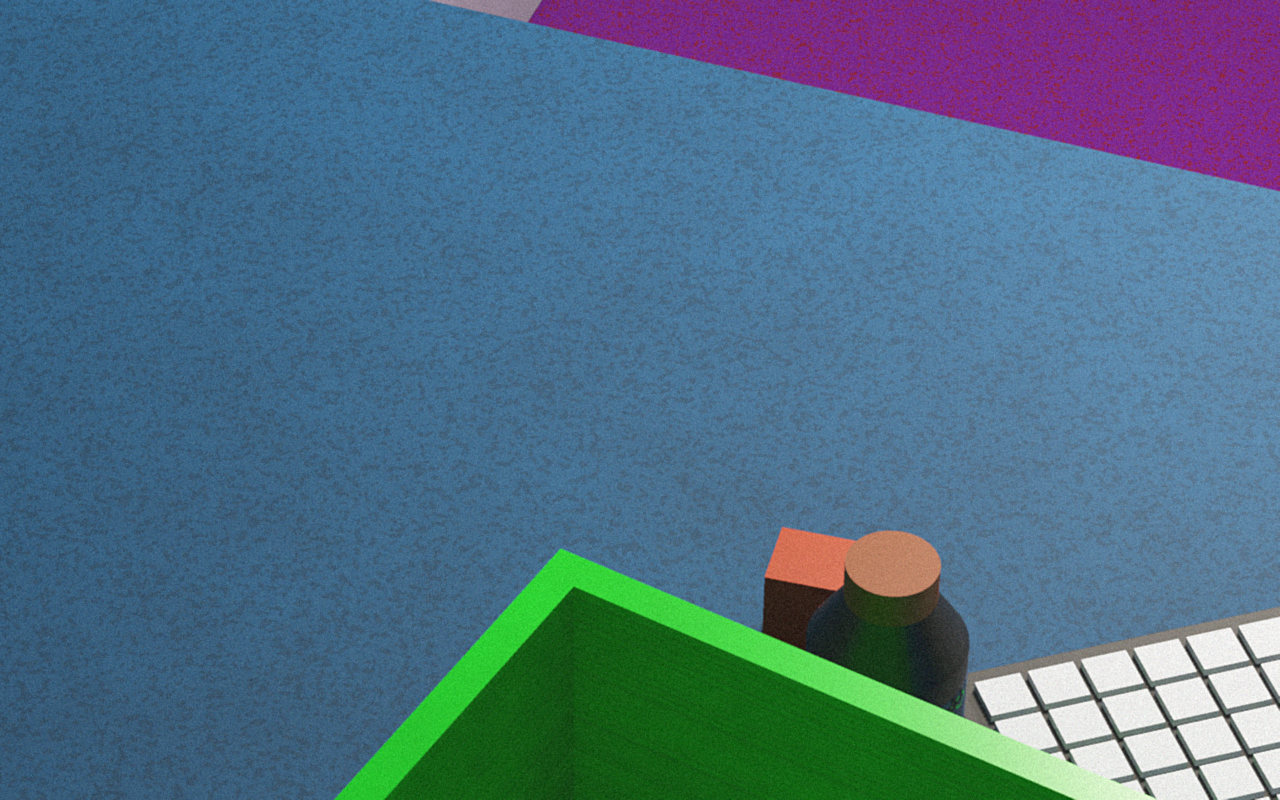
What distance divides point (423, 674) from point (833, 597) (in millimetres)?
167

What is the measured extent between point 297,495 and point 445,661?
10.0 cm

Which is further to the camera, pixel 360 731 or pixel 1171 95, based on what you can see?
pixel 1171 95

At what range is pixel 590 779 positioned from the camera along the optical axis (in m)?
1.27

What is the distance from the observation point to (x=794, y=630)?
1.43 meters

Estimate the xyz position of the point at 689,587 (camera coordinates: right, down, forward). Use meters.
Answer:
(0.017, 0.065, 1.467)

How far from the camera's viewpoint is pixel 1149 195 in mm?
1634

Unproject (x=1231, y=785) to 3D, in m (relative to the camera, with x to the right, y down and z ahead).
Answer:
(0.192, 0.125, 1.374)

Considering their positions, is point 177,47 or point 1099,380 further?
point 177,47

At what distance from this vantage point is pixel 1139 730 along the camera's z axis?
54.92 inches

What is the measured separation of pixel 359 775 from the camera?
1.16 metres

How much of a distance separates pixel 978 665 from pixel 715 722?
23.6 centimetres

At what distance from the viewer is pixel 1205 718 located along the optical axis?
1401 mm

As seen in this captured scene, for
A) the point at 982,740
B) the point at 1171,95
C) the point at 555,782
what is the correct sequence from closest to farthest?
the point at 982,740
the point at 555,782
the point at 1171,95

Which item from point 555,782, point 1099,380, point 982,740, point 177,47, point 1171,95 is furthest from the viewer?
point 1171,95

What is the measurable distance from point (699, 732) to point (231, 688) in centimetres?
25.2

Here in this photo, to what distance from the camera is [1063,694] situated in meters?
1.41

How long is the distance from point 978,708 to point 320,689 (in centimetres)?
22.1

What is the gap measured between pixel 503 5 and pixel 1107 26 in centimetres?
41.2

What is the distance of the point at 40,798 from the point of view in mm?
1389

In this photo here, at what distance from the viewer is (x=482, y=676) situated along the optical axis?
1193 millimetres

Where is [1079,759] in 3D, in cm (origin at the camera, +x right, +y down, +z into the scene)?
(14.4, 11.7, 138.3)
